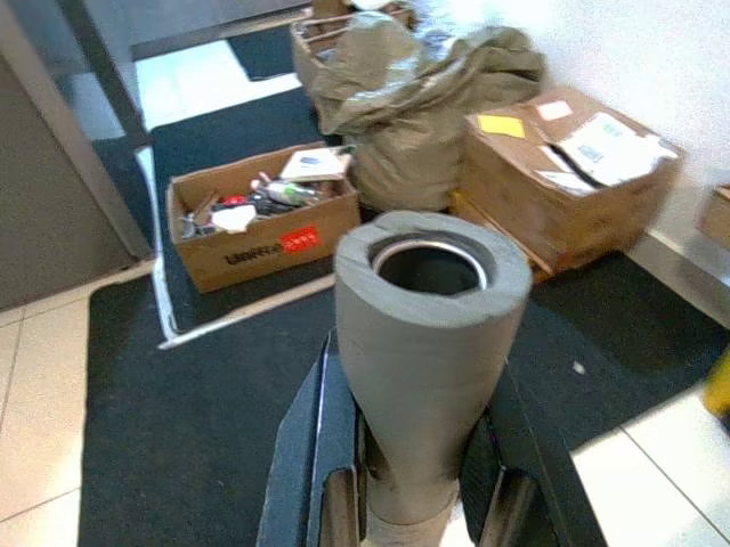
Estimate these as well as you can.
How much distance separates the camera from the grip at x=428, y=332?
Along the camera's viewing axis, the grip at x=428, y=332 is 0.060 meters out.
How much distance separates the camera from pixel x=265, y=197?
Along the camera's viewing axis, pixel x=265, y=197 is 1.224 meters out.
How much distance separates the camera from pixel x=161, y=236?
Along the camera's viewing axis, pixel x=161, y=236 is 1.351 meters out.
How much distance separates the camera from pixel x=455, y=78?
Along the camera's viewing axis, pixel x=455, y=78 is 1.047 meters out.
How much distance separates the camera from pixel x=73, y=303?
Along the camera's viewing axis, pixel x=73, y=303 is 1.186 meters out.
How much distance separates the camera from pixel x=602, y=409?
Along the camera's viewing axis, pixel x=602, y=409 is 0.850 meters out.
